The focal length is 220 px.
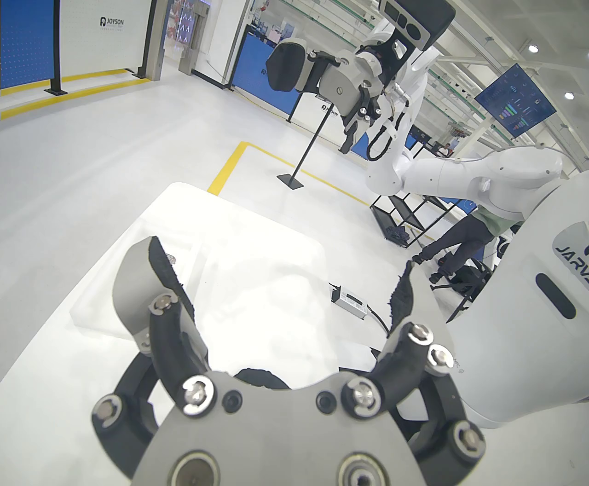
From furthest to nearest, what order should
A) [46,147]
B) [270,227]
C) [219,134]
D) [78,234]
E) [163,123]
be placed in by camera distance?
[219,134]
[163,123]
[46,147]
[78,234]
[270,227]

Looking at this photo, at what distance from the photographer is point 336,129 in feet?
14.825

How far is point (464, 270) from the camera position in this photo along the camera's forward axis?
101.89 inches

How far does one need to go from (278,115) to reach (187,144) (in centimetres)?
315.3

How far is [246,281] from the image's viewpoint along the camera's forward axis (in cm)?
59.4

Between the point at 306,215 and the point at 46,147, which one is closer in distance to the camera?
the point at 46,147

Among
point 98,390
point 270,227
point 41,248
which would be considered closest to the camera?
point 98,390

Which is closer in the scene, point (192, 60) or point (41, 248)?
point (41, 248)

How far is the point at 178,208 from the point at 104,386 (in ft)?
1.572

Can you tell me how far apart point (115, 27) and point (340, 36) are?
4.306m

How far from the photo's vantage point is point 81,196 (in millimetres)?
1258

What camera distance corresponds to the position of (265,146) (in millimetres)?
3132

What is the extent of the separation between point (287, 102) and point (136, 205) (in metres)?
4.319

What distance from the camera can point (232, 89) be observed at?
4436 mm

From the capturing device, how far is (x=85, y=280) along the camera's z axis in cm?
40.0

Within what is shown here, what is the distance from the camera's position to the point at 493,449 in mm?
1292

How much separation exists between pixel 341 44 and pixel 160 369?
6311 millimetres

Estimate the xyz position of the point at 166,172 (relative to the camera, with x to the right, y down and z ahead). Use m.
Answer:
(-0.943, -0.613, 1.769)

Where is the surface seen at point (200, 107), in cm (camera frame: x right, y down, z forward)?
(-116.5, -202.2, 308.9)

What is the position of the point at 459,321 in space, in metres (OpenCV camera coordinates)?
(0.381, 0.158, 0.452)

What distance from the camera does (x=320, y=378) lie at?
1.641 feet

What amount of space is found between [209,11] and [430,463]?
5.421 m

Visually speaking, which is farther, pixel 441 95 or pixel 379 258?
pixel 441 95
